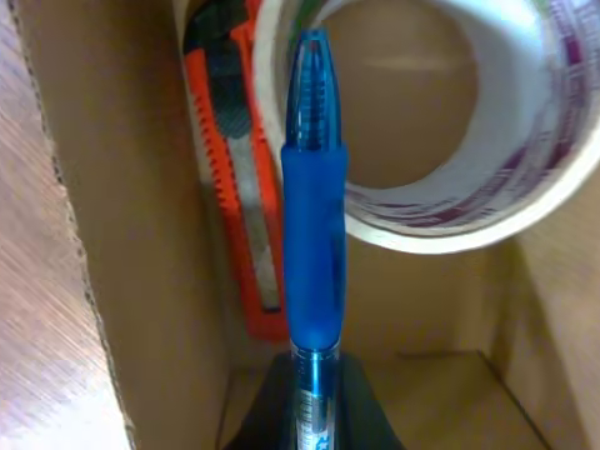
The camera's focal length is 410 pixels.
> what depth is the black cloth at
Black cloth not found.
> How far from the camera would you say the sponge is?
Not in frame.
> Is the orange utility knife more than 10 in from where the picture was taken?
No.
